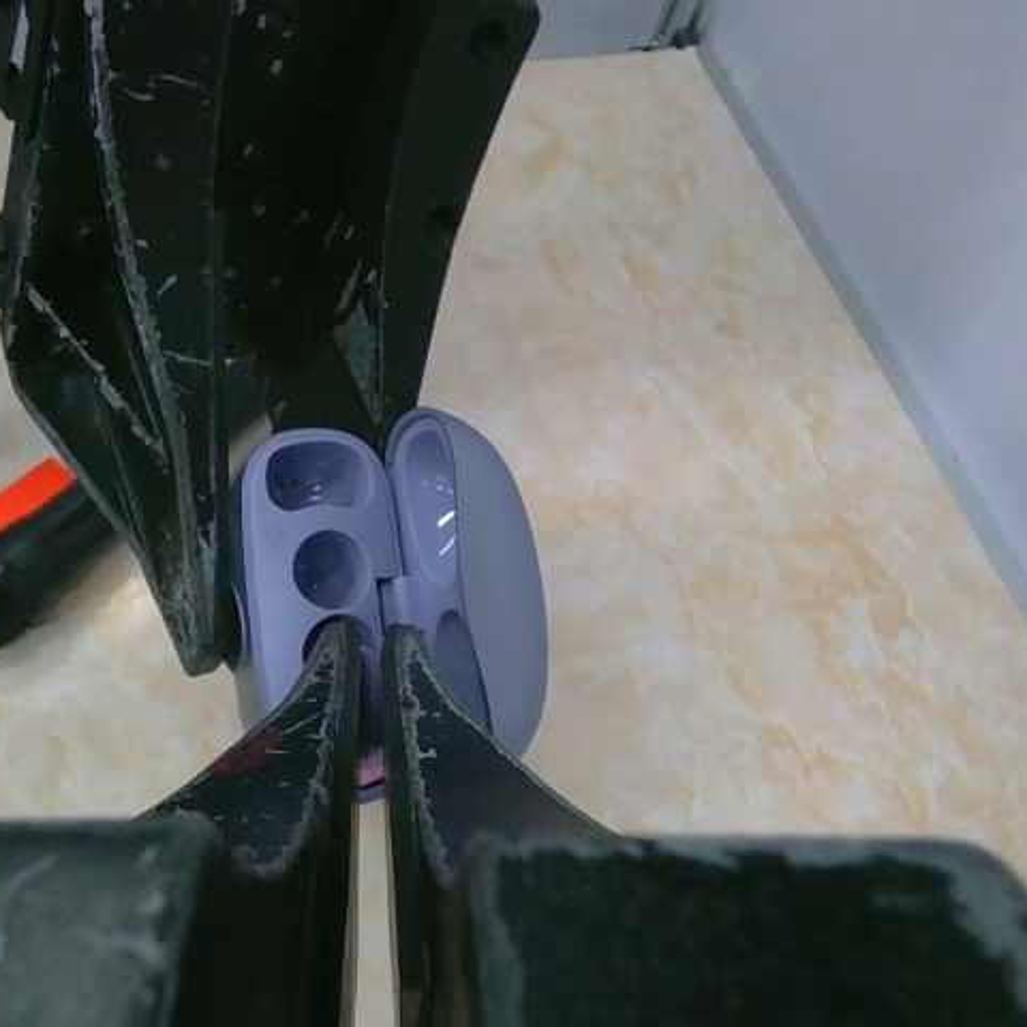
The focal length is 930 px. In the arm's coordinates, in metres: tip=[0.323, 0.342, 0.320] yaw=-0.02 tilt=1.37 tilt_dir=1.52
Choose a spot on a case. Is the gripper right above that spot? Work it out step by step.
Case: at (319, 514)
Going straight down, the gripper lands at: (287, 888)
Error right in the picture ~ -0.011 m, after correcting for the viewing angle (in raw pixels, the point is right of the landing spot)
Error up in the picture ~ 0.021 m
Picture right, in the arm's axes = (cos(yaw), sin(yaw)) = (cos(-0.02), sin(-0.02)) = (1.000, -0.020)
Picture up, in the arm's axes = (-sin(yaw), cos(yaw)) = (0.020, 1.000)
Move = error right * picture right + error up * picture up = -0.011 * (1.000, -0.020) + 0.021 * (0.020, 1.000) = (-0.011, 0.021) m
New position = tip + move = (0.323, 0.342) + (-0.011, 0.021) = (0.312, 0.363) m
Length of the move = sqrt((-0.011)**2 + 0.021**2) = 0.024 m
Lined up (within 0.02 m)? 0.024 >= 0.02, so no
